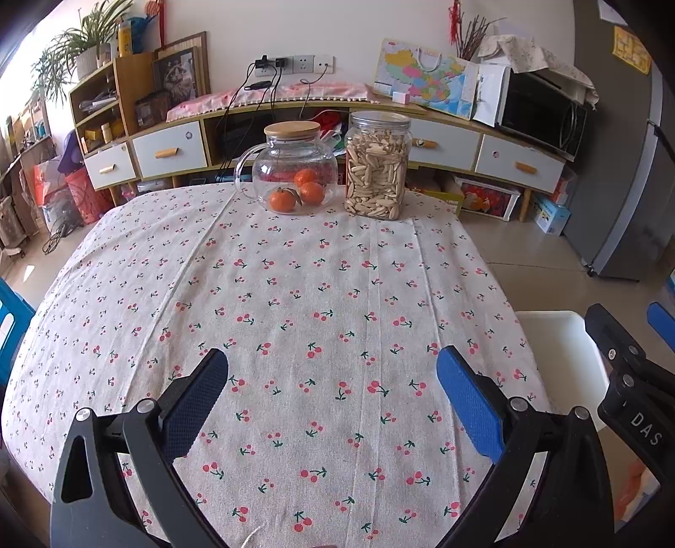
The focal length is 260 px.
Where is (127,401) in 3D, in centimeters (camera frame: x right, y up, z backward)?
(-19.6, -11.8, -16.9)

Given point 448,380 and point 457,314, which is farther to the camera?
point 457,314

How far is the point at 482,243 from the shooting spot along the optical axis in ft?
2.852

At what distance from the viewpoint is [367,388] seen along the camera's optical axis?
0.668 ft

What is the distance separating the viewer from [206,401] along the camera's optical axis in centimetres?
8.4

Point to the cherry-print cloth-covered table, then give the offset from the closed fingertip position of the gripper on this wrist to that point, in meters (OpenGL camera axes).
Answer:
[295,295], offset (-0.039, 0.017, -0.144)

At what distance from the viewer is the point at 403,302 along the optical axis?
27.0 centimetres

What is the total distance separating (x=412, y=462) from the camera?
0.156 meters

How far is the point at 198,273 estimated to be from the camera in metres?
0.292

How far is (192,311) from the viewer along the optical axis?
255 mm

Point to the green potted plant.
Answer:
[63, 47]

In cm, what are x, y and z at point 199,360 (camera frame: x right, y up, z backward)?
(-12.7, -7.8, -21.7)

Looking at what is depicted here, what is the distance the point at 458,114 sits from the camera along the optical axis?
0.797m

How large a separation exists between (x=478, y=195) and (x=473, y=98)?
430mm

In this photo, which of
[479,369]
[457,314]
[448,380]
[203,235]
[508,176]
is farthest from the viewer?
[508,176]

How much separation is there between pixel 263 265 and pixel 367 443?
0.225m

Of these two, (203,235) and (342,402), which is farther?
(203,235)

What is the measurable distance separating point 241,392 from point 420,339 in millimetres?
172

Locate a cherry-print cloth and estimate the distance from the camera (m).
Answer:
(321, 295), 0.275 m

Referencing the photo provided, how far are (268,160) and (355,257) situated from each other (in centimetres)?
19.0
